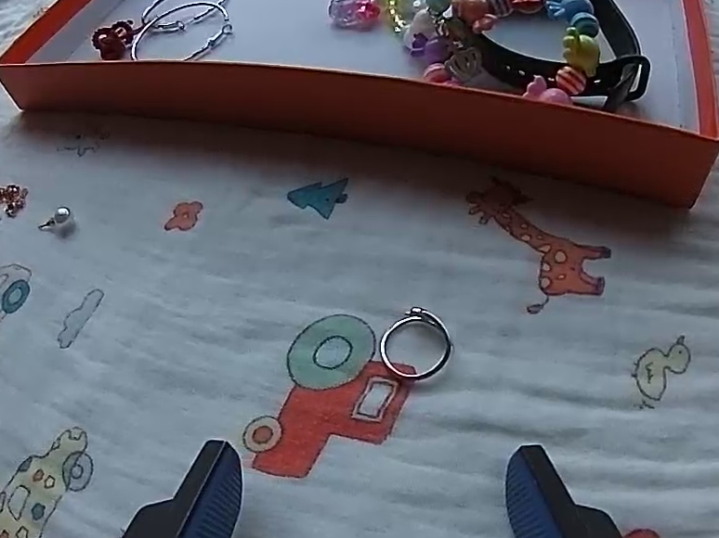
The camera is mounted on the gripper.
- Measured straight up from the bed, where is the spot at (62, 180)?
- 0.0 in
